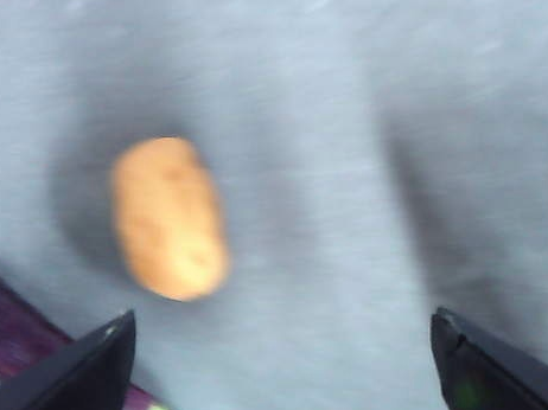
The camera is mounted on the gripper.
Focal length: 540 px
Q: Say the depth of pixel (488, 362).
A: approx. 9.1 cm
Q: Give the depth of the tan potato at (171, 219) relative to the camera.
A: approx. 30.1 cm
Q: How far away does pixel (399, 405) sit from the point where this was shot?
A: approx. 34.2 cm
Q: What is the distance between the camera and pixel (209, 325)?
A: approx. 33.5 cm
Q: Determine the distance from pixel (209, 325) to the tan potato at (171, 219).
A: approx. 7.7 cm
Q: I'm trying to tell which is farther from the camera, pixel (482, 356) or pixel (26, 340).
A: pixel (26, 340)
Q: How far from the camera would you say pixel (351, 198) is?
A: approx. 39.5 cm
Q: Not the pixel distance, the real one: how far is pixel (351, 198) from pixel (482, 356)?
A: approx. 30.4 cm
